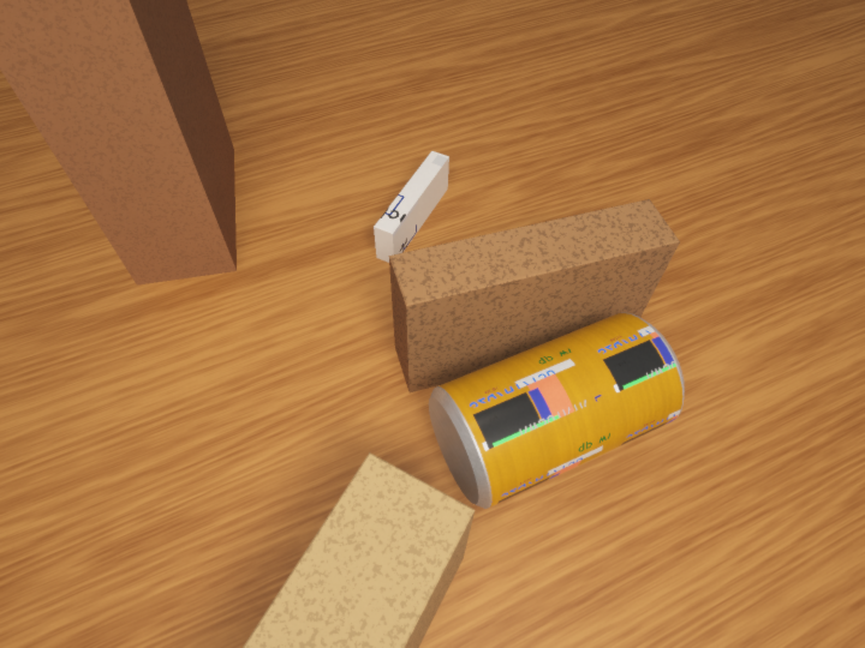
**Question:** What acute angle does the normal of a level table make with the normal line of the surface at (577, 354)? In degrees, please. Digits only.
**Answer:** 16

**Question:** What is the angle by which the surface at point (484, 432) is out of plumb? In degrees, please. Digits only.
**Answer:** 73

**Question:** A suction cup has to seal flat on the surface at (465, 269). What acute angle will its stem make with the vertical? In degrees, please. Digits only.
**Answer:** 0

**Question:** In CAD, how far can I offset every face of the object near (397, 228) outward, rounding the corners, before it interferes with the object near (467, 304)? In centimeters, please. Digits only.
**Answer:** 6.7

